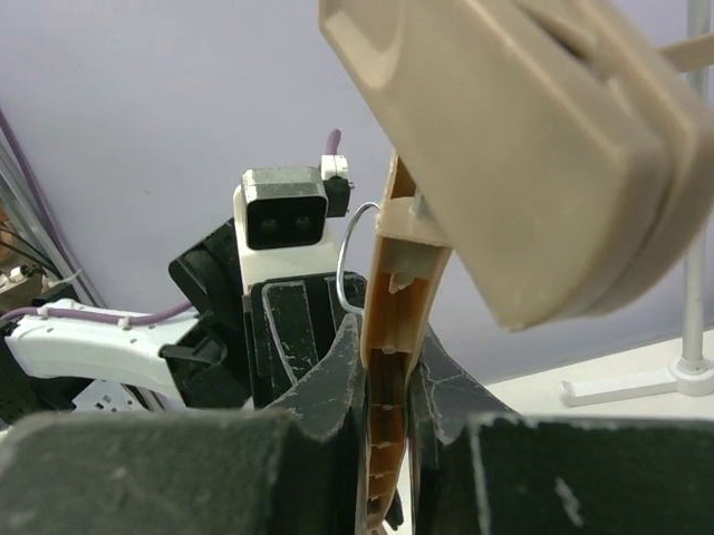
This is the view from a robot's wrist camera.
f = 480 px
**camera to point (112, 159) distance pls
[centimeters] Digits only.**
69.7

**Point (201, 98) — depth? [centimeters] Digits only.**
65.8

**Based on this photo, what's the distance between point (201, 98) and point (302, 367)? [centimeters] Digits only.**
52.6

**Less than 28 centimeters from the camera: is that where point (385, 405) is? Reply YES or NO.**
YES.

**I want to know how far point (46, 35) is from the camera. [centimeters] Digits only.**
63.0

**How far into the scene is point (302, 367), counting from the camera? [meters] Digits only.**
0.246

